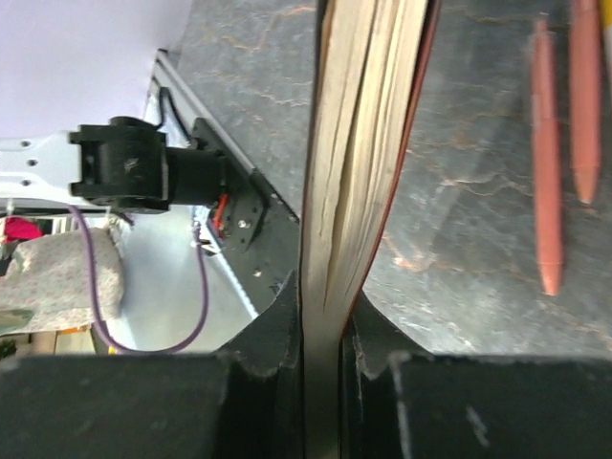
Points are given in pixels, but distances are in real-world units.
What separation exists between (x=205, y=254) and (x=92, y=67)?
352mm

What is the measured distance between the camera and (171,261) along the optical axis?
2.044ft

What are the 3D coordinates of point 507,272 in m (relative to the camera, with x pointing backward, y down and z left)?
(-0.231, 0.024, -0.116)

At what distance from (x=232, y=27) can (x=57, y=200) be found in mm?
268

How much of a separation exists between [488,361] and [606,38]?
0.224 meters

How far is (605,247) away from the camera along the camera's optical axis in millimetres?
192

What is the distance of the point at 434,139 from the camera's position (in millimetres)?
268

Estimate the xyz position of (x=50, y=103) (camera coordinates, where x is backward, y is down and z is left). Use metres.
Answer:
(-0.638, -0.189, 0.383)

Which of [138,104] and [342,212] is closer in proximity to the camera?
[342,212]

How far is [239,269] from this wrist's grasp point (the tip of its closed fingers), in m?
0.322

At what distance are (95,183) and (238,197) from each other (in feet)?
0.448

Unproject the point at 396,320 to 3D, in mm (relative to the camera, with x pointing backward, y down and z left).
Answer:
(-295, 66, -66)

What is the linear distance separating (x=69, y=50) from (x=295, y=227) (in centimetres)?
47.1

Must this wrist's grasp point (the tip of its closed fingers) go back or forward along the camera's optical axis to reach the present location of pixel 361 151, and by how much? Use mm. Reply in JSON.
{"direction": "back", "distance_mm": 79}

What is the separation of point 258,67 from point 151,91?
0.337 m

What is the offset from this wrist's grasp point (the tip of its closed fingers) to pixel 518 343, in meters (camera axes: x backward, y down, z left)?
(-0.076, 0.047, -0.113)

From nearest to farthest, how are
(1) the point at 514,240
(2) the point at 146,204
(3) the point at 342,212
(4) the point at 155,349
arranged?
1. (3) the point at 342,212
2. (1) the point at 514,240
3. (2) the point at 146,204
4. (4) the point at 155,349

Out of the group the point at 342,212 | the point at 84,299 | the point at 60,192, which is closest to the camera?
the point at 342,212

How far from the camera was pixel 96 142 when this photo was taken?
38.4 cm

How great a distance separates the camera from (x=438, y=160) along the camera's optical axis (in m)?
0.266

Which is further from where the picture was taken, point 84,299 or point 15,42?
point 84,299

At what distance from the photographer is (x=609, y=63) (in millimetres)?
188

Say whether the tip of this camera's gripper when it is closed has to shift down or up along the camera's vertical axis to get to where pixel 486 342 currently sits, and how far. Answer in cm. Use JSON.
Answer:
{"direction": "down", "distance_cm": 5.1}

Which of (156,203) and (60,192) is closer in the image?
(60,192)

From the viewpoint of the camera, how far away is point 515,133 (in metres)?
0.226

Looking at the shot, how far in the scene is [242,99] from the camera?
46.5 centimetres

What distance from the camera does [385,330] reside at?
0.089 meters
